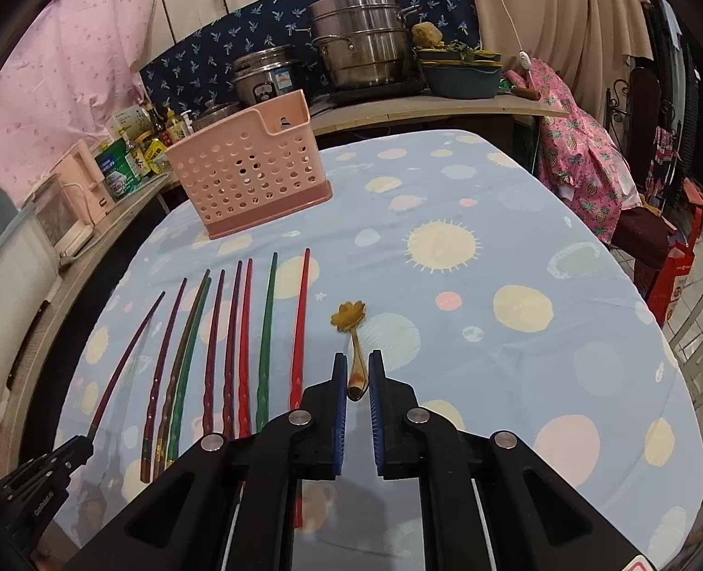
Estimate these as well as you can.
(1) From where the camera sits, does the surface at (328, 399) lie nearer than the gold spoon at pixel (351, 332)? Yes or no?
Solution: Yes.
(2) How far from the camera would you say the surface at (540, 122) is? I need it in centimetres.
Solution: 59.1 cm.
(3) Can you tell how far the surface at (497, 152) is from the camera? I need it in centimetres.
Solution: 36.7 cm.
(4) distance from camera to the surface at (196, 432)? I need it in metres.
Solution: 0.169 m.
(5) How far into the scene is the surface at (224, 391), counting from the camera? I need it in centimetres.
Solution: 18.6 cm.
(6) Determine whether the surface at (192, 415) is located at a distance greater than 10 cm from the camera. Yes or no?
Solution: Yes.
